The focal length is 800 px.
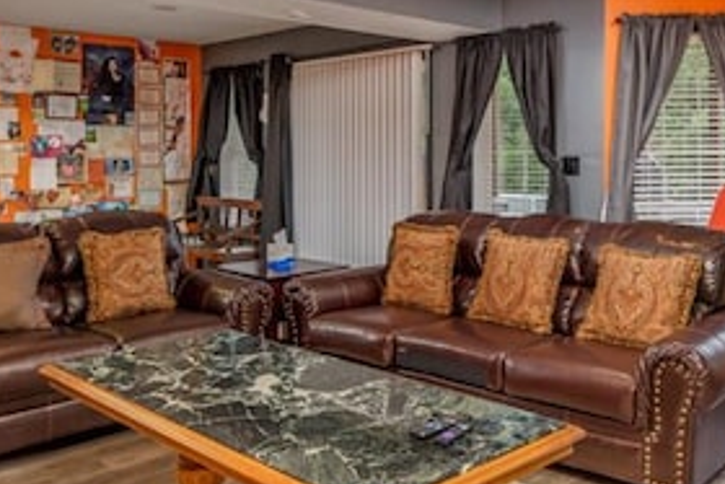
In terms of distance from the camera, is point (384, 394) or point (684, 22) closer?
point (384, 394)

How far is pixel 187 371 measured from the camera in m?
2.90

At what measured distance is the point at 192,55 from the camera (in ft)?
25.6

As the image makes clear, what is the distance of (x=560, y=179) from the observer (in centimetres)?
505

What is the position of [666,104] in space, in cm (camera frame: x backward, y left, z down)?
(-489, -195, -88)

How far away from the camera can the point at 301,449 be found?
2.20m

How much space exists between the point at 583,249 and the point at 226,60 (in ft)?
15.4

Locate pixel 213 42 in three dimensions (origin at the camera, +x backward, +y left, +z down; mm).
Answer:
(-7606, 1406, -1924)

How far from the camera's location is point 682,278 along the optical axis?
3401 millimetres

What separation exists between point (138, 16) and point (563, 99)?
3342mm

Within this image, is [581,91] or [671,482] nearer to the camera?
[671,482]

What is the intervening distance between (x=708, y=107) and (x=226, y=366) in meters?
3.54

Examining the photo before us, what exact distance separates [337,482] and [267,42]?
5641mm

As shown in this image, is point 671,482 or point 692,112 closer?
point 671,482

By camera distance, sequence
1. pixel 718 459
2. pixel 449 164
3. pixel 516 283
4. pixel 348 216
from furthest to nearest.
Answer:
pixel 348 216
pixel 449 164
pixel 516 283
pixel 718 459

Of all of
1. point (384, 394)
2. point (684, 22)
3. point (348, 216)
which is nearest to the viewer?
point (384, 394)

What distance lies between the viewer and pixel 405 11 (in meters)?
4.80

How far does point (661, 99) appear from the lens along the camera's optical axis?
474 cm

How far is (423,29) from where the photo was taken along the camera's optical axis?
208 inches

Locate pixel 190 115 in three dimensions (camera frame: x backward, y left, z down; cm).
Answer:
(-788, 166, -126)

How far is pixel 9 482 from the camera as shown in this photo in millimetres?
3414

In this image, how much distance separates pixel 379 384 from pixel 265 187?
4.64m

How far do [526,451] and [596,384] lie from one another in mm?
1039
